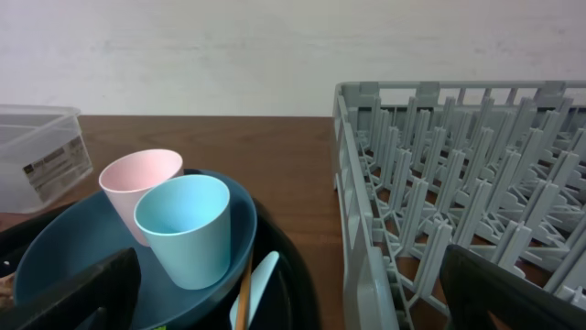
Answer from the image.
Input: To wedge a folded napkin into the gap between the pinkish cup @ [145, 168] and the chopstick @ [244, 285], which side of the pinkish cup @ [145, 168] should it go against, from the camera's view: right or left?
Output: Right.
Input: Rotating the image by a full turn, which half holds the pinkish cup @ [145, 168], left or right?
Output: Left.
